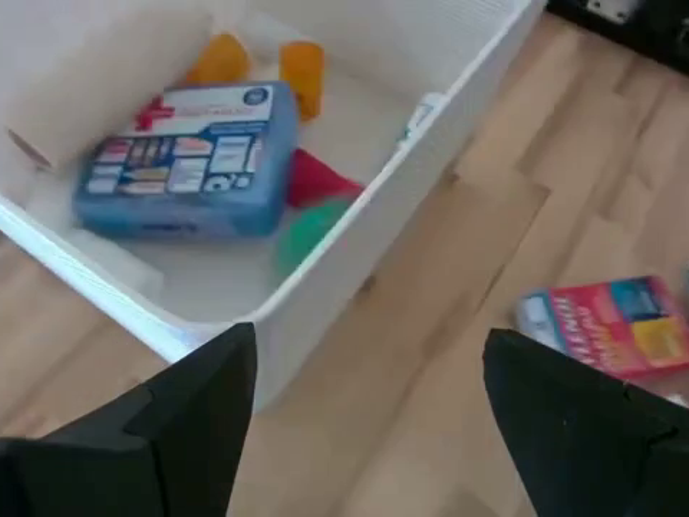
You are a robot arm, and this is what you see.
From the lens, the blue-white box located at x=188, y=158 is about 35 cm away.
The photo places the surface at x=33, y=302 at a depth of 34 cm.
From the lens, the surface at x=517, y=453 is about 9 cm away.
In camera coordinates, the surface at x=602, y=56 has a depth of 57 cm.
